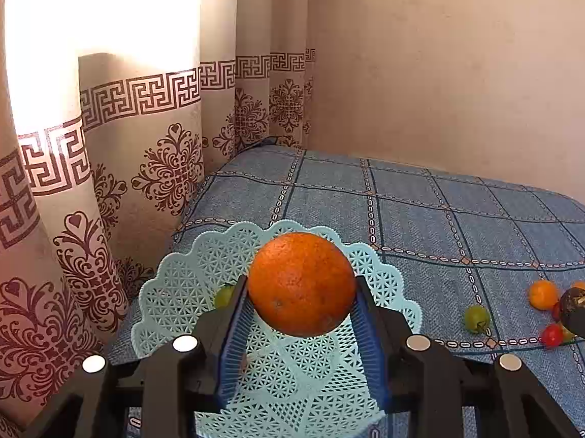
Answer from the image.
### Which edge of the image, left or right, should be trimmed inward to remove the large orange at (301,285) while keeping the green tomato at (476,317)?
left

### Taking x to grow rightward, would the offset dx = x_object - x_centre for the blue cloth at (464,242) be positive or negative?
positive

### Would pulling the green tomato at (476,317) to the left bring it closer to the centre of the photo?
yes

